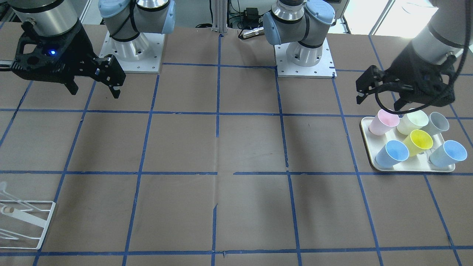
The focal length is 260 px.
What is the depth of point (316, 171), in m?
0.873
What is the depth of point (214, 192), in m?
0.822
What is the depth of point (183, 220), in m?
0.773
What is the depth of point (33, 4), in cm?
35.4
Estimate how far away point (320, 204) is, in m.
0.817
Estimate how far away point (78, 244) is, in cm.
72.3
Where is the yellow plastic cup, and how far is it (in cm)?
(419, 141), 89.4 cm
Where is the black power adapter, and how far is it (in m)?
(252, 12), 2.259 m
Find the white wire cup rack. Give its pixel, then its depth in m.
(9, 211), 0.599 m
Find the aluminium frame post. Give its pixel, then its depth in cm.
(220, 25), 116.0 cm
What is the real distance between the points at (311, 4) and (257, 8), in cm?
154.6
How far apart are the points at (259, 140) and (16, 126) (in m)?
0.857
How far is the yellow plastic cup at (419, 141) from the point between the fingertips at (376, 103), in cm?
43.5
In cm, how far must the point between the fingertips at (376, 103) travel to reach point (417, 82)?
13.3
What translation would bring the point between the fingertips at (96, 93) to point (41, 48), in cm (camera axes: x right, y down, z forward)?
1.0, -4.0, -17.0
